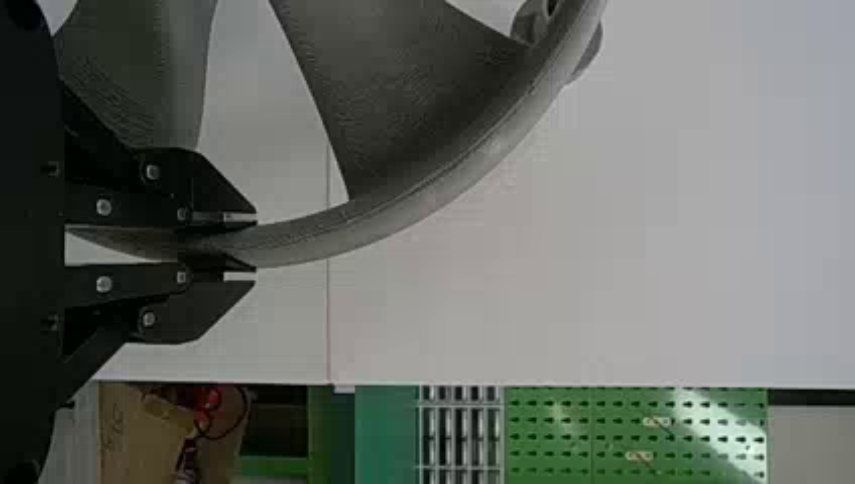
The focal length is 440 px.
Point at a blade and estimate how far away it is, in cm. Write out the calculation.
Location: (408, 65)
Endpoints: (314, 98), (486, 28)
Apparent size = √((486 − 314)² + (98 − 28)²) = 186 px
Actual size ≈ 6.7 cm
Distance = focal length × actual size / apparent size = 440 × 6.7 / 186 = 15.8 cm
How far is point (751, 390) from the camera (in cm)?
122.7
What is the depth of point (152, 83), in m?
0.159
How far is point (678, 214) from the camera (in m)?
0.400
